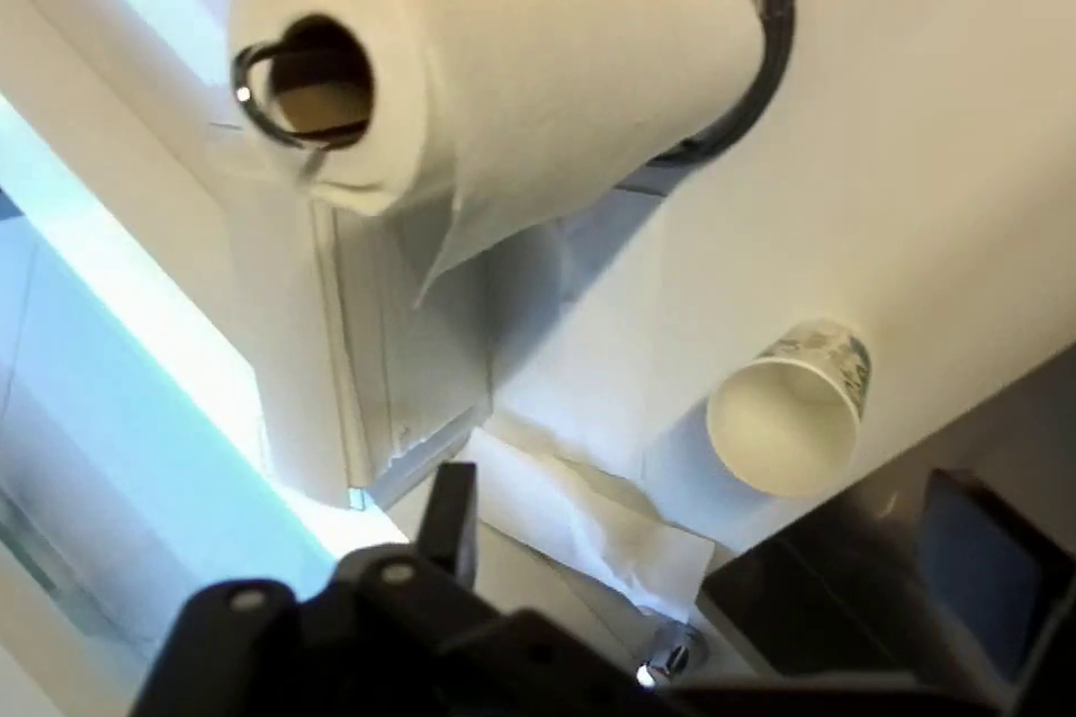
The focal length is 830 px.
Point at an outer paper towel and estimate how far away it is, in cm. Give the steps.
Position in the image: (648, 558)
Edge pixels: (479, 469), (699, 587)
Span in the image = √((699 − 479)² + (587 − 469)²) = 250 px
Actual span ≈ 21.3 cm
Distance = focal length × actual span ÷ span in the image = 830 × 21.3 ÷ 250 = 70.7 cm
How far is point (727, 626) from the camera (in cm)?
72.6
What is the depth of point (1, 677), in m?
0.806
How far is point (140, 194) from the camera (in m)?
0.767
